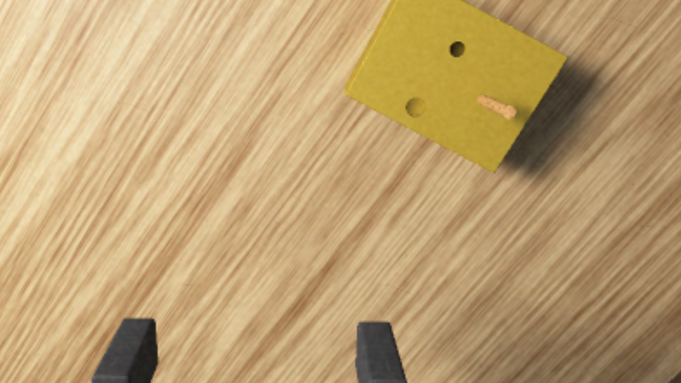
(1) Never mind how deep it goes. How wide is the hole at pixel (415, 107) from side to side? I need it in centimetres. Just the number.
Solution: 0.9
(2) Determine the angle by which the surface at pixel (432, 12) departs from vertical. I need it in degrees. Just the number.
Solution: 90
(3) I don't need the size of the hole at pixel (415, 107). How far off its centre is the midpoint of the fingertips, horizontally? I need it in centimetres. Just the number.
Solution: 7.7
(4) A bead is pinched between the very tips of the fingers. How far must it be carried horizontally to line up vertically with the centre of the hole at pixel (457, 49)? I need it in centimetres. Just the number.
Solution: 10.8
